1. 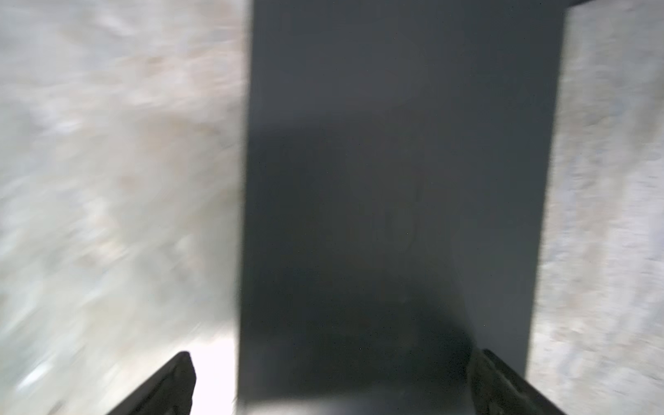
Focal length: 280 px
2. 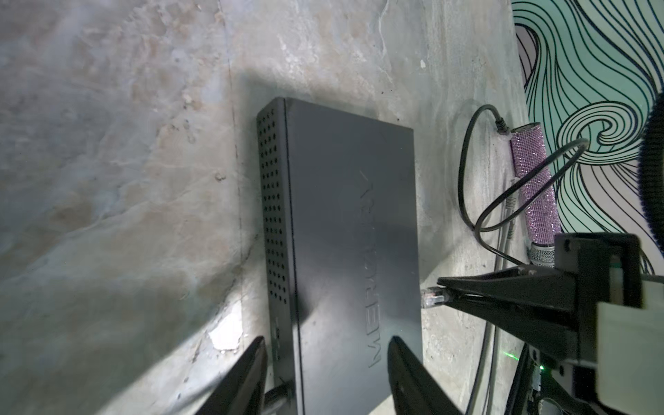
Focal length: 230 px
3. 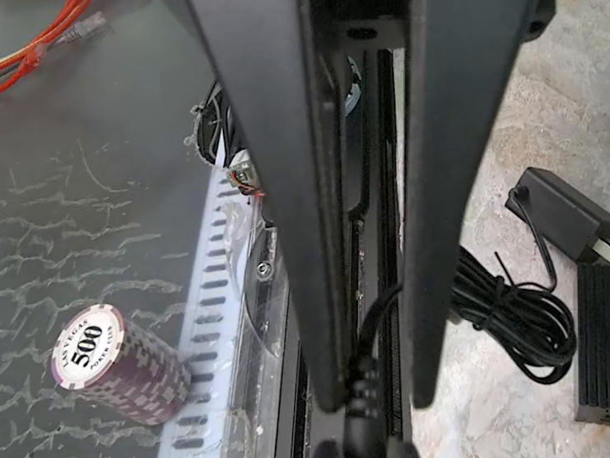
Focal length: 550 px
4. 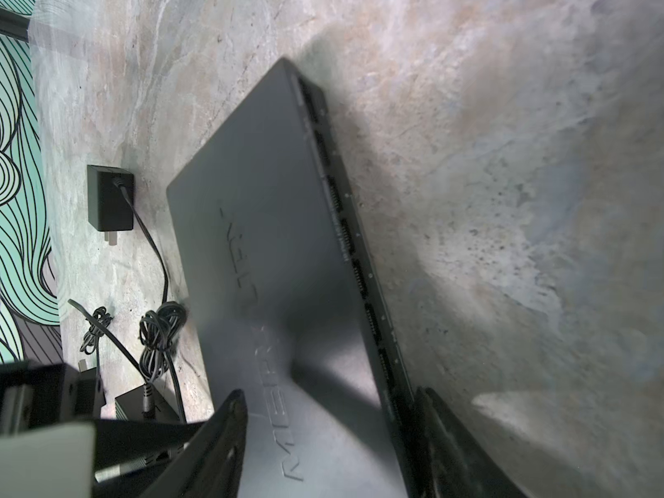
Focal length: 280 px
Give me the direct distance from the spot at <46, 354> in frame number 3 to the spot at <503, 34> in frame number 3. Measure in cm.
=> 39.0 centimetres
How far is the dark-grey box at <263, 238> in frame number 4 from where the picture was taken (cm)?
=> 10.4 centimetres
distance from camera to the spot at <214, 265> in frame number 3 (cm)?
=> 38.1 centimetres
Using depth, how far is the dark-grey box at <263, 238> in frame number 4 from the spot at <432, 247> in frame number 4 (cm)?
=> 5.9 centimetres
